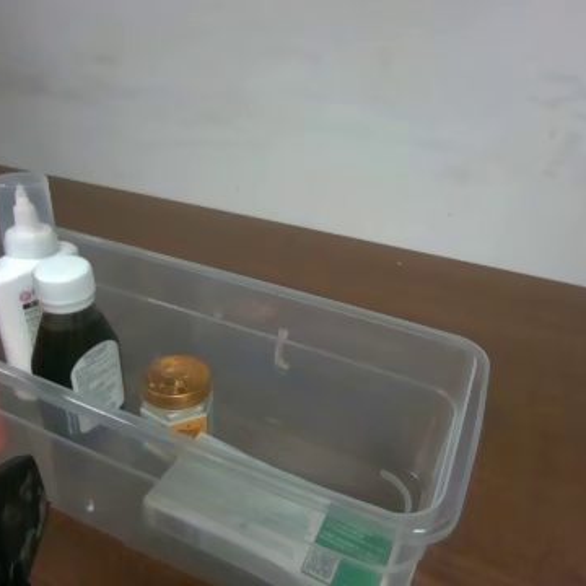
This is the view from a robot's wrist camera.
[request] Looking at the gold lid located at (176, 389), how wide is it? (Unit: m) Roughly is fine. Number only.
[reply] 0.04
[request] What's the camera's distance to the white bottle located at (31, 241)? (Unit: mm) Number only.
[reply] 313
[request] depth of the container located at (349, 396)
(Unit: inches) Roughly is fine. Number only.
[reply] 12
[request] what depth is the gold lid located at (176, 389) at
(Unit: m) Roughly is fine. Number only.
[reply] 0.31
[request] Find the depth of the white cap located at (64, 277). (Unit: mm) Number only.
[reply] 280
